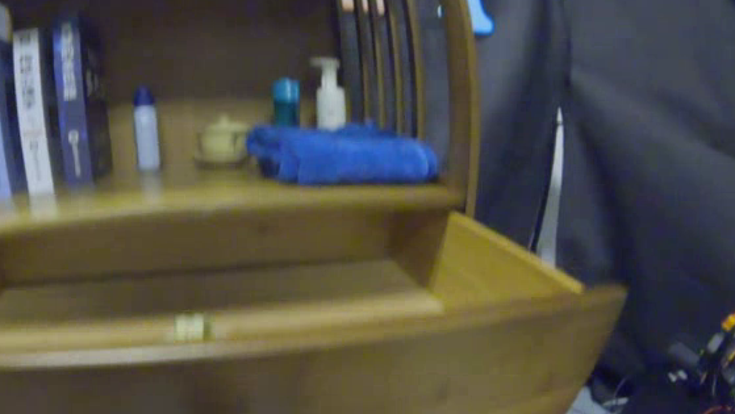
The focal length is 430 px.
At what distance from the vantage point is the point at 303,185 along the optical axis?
42.9 cm

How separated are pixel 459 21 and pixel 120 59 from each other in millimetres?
500

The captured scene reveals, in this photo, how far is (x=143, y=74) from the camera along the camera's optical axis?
590mm

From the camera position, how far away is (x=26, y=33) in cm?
37.6

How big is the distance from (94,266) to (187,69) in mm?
391

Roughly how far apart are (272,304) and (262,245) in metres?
0.114

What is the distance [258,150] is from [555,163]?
94.0cm

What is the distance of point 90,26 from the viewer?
1.537ft

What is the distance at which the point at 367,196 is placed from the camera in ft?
1.342

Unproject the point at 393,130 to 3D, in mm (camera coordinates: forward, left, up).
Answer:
(572, -40, 117)

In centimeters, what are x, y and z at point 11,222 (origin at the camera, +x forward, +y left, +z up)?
(27.8, 29.9, 0.1)

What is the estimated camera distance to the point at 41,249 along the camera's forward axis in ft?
1.287

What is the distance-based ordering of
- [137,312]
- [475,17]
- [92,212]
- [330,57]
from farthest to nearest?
[475,17] > [330,57] > [137,312] > [92,212]

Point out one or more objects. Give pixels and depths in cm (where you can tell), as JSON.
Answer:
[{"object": "small bottle", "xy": [146, 129], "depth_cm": 52.3}, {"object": "drawer", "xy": [203, 385]}, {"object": "pump bottle", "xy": [328, 93], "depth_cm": 63.3}, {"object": "worktop", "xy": [109, 217], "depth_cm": 30.7}, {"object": "blue towel", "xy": [341, 157], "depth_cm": 42.2}]

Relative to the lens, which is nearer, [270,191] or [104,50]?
[270,191]

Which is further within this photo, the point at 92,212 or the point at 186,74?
the point at 186,74

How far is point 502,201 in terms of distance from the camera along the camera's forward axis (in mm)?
1060

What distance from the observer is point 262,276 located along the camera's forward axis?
0.489 metres
